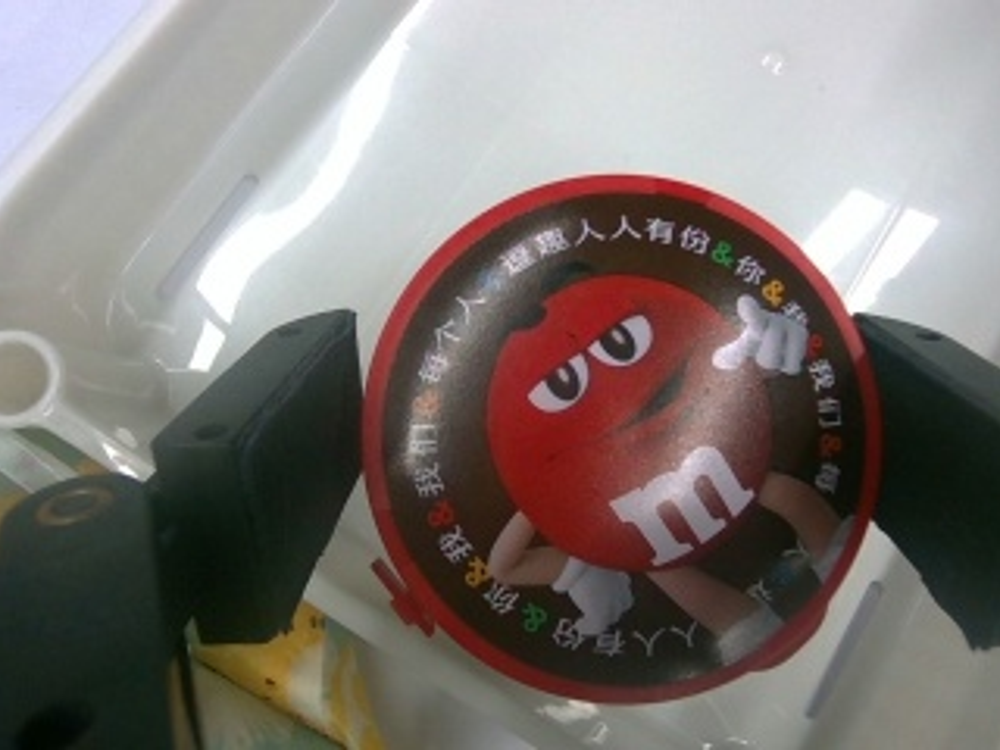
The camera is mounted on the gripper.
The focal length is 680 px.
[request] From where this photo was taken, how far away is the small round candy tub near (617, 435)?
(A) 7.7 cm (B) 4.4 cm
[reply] (A)
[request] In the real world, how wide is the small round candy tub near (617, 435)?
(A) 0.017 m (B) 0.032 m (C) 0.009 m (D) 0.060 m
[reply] (D)
